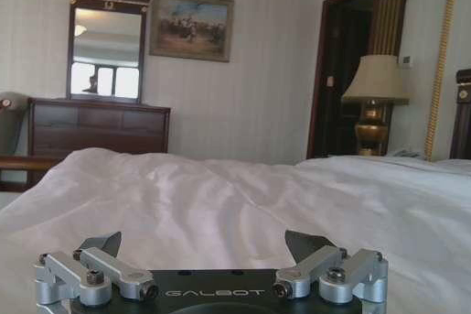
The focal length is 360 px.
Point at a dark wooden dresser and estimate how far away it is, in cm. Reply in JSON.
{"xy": [64, 125], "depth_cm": 295.2}
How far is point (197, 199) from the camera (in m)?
0.77
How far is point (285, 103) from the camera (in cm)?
378.5
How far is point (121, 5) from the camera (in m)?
3.32
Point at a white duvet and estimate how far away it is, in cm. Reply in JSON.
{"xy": [186, 214], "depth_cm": 65.4}
